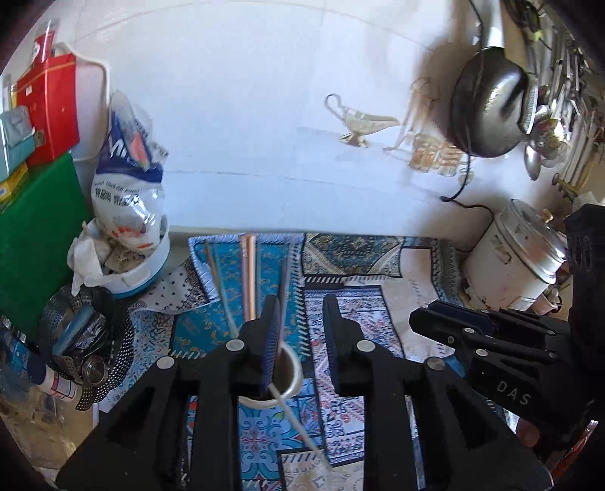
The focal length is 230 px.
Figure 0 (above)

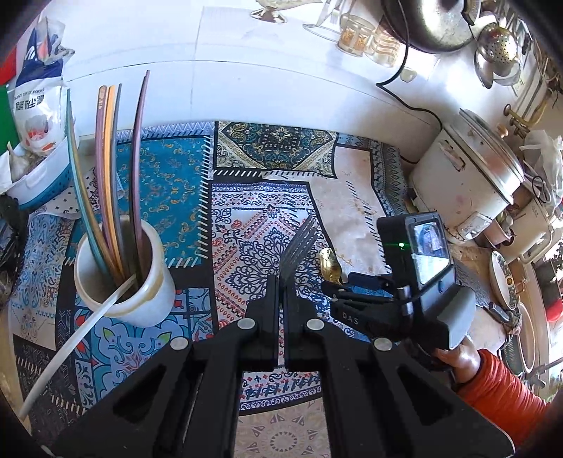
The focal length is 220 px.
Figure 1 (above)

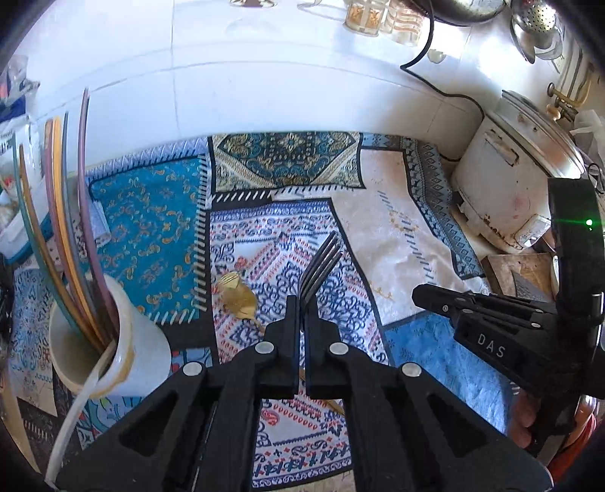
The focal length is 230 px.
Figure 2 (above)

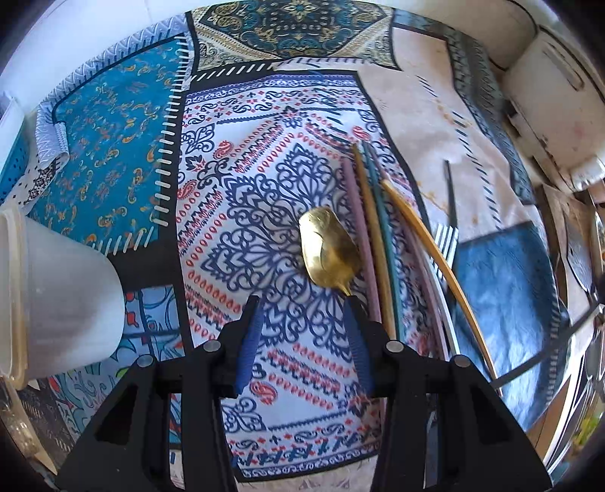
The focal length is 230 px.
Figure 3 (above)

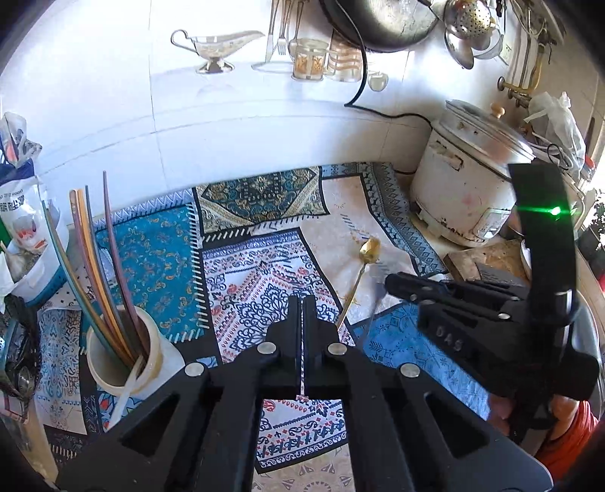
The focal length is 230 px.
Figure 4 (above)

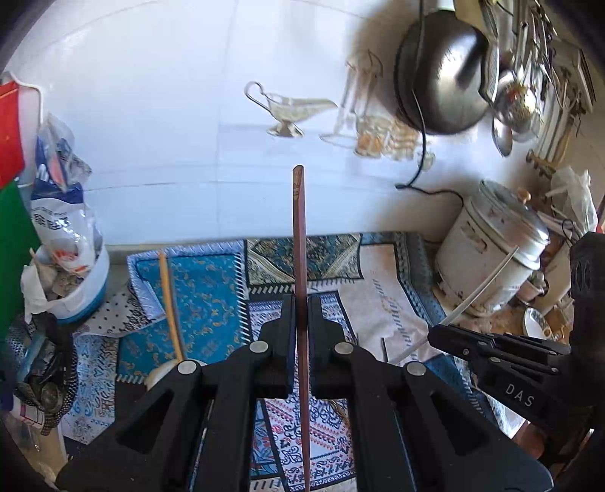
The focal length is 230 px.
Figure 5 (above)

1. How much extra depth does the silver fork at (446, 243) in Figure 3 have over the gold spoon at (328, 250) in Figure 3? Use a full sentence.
The depth of the silver fork at (446, 243) in Figure 3 minus the depth of the gold spoon at (328, 250) in Figure 3 comes out to 2.3 centimeters.
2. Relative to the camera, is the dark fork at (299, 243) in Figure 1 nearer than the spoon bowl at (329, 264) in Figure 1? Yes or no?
Yes
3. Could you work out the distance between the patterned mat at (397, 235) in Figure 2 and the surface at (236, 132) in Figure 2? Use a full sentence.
The distance of the patterned mat at (397, 235) in Figure 2 from the surface at (236, 132) in Figure 2 is about 28.1 centimeters.
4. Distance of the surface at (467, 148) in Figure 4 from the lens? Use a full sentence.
The surface at (467, 148) in Figure 4 lies at roughly 30.3 centimeters from the camera.
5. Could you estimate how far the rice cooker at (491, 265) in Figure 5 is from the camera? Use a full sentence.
From the lens, the rice cooker at (491, 265) in Figure 5 is about 35.6 centimeters away.
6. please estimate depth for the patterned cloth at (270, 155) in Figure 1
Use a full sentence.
The picture puts the patterned cloth at (270, 155) in Figure 1 at a depth of 40.4 centimeters.
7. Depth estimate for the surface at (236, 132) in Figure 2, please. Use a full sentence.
The picture puts the surface at (236, 132) in Figure 2 at a depth of 30.7 centimeters.
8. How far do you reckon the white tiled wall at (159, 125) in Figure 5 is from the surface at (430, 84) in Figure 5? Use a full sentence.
The white tiled wall at (159, 125) in Figure 5 and the surface at (430, 84) in Figure 5 sit about 38.3 centimeters from each other.
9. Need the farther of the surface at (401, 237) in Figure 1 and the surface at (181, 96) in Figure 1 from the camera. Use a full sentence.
Between the surface at (401, 237) in Figure 1 and the surface at (181, 96) in Figure 1, the one lying at greater depth is the surface at (181, 96) in Figure 1.
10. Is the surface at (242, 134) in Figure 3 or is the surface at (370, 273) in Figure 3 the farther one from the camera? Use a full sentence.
For the surface at (242, 134) in Figure 3 versus the surface at (370, 273) in Figure 3, the deeper object is the surface at (242, 134) in Figure 3.
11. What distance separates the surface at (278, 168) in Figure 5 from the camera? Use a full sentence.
Measured from the camera, the surface at (278, 168) in Figure 5 is 35.0 centimeters away.
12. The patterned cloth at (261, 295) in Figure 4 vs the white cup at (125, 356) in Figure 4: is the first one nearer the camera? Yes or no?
No
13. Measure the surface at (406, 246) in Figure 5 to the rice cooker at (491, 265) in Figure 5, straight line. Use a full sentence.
The 3D distance between the surface at (406, 246) in Figure 5 and the rice cooker at (491, 265) in Figure 5 comes to 21.4 centimeters.
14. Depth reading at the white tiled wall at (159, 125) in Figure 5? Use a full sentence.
The depth of the white tiled wall at (159, 125) in Figure 5 is 25.2 centimeters.
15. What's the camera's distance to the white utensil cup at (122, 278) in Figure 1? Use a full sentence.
The camera sees the white utensil cup at (122, 278) in Figure 1 at a depth of 16.1 centimeters.
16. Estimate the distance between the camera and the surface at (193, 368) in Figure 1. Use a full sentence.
The camera sees the surface at (193, 368) in Figure 1 at a depth of 6.1 centimeters.
